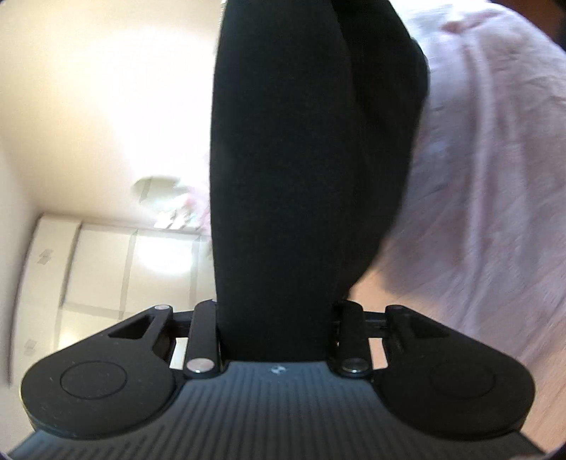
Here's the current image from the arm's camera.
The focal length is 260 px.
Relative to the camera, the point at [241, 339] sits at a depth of 8.2cm.
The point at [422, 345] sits 6.1cm from the camera.
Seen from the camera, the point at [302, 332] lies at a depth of 8.5cm.
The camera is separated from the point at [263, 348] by 8.4cm.
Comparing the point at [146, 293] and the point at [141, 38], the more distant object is the point at [146, 293].
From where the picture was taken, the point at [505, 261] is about 13.8cm away.
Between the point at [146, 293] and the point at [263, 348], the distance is 202.3cm.
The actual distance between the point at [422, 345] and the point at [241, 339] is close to 5.7cm.
